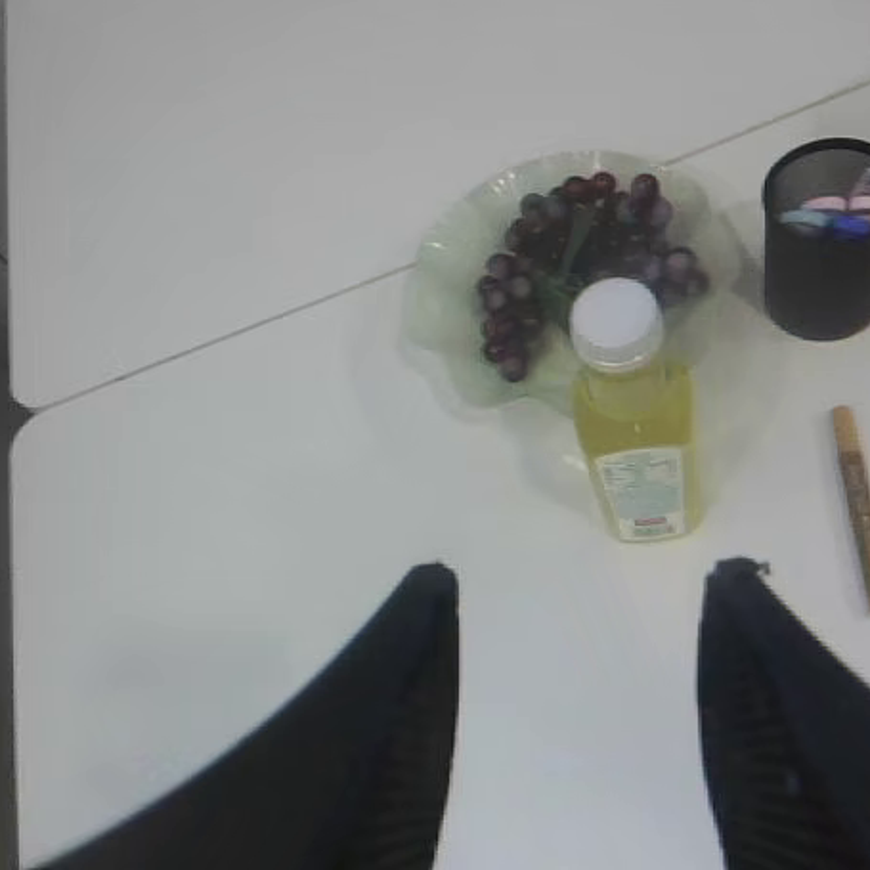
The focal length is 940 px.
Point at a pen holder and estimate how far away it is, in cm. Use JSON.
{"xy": [823, 272], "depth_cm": 55.8}
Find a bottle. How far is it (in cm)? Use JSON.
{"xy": [631, 396], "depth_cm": 43.7}
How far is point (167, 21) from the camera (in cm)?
93.4
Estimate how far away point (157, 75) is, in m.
0.891
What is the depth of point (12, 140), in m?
0.878
